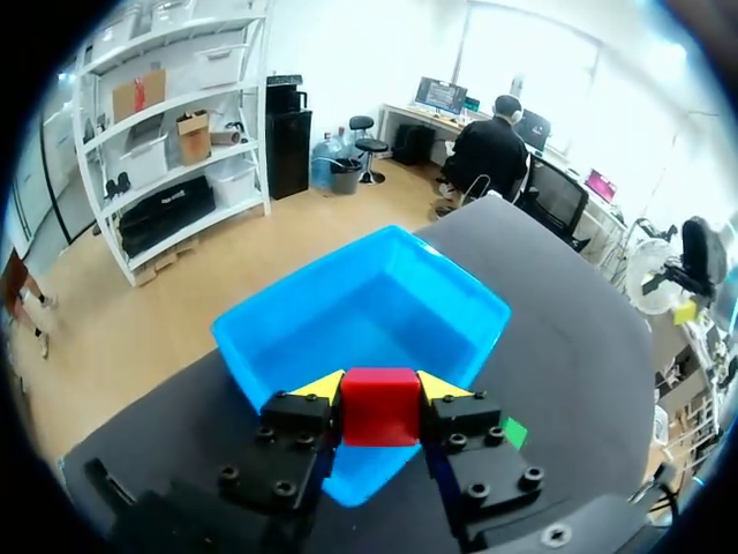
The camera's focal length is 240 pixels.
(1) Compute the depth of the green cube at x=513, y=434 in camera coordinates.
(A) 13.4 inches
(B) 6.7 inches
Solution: B
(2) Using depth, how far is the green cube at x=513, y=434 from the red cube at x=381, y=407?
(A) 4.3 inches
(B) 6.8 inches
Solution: B
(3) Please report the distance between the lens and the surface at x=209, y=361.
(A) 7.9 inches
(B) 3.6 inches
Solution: A
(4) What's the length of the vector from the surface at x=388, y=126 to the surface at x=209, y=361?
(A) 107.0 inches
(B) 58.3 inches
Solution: A
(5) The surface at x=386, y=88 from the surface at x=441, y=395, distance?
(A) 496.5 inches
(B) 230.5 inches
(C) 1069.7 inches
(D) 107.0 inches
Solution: D
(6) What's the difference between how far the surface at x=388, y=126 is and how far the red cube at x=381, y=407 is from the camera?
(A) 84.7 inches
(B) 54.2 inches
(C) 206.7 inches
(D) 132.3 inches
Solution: A
